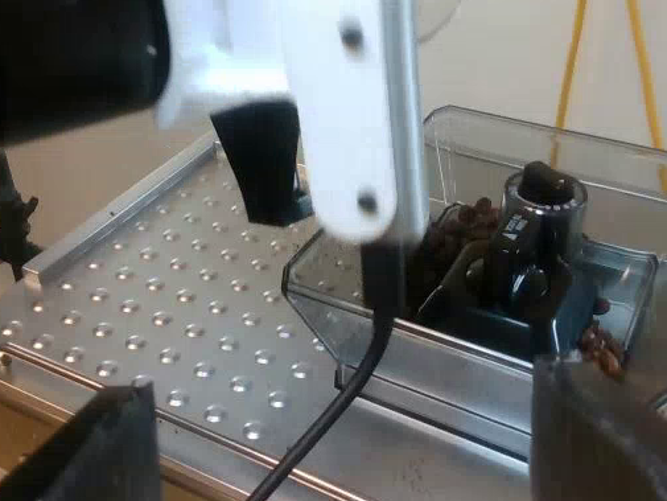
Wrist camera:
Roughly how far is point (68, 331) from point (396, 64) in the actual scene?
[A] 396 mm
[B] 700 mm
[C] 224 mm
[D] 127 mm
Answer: C
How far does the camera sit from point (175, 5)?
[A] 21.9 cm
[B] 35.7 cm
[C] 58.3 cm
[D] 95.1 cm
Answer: A
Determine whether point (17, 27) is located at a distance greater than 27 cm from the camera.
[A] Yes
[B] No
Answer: B
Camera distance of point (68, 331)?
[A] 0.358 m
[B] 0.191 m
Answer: A
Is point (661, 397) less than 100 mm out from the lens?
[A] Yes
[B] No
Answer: B
